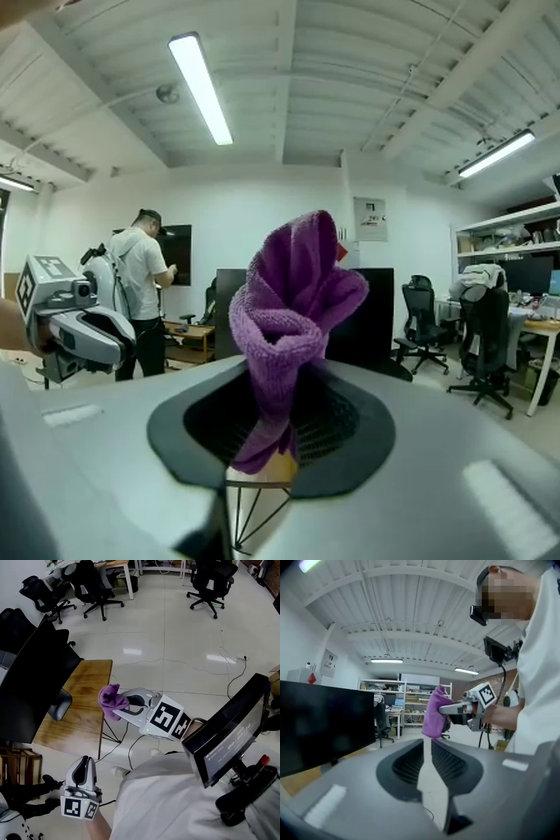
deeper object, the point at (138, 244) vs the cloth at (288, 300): The point at (138, 244).
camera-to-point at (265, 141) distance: 7ft.
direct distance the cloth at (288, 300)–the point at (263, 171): 9ft.
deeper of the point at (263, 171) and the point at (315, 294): The point at (263, 171).
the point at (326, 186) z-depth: 8ft.
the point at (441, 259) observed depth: 8ft.
